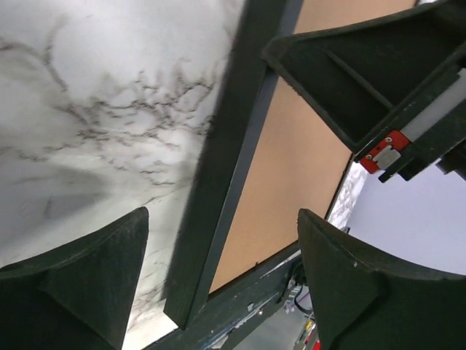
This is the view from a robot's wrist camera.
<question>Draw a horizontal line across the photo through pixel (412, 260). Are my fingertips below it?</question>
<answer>No</answer>
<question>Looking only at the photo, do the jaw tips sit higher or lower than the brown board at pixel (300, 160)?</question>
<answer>Lower</answer>
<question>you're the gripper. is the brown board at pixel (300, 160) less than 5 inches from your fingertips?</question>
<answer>No</answer>
